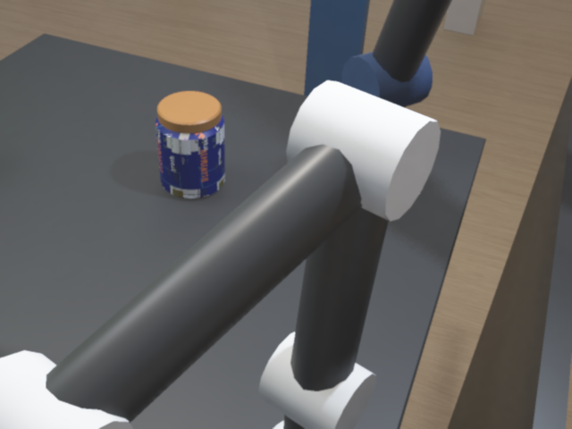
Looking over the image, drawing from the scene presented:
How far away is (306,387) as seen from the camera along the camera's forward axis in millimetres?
450

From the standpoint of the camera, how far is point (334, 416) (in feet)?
1.446

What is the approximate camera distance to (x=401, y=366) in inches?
25.41

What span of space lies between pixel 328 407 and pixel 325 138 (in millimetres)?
192

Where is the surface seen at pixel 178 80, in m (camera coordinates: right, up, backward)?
(-0.167, 0.207, -1.048)

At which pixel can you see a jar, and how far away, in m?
(190, 144), 0.768 m

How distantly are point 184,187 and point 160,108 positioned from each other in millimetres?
97

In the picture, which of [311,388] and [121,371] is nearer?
[121,371]

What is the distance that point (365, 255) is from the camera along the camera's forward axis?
0.383 metres

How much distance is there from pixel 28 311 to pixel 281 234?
441mm

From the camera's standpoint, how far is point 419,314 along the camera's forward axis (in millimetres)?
699

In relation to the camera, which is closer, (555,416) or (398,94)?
(555,416)

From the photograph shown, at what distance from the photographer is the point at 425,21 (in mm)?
767

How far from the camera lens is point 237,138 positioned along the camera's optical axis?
0.934 m

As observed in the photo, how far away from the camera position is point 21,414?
0.950 feet

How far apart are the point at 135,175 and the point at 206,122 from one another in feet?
0.488

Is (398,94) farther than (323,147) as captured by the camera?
Yes

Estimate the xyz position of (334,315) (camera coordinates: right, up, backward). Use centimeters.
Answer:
(2.9, -6.0, -40.7)
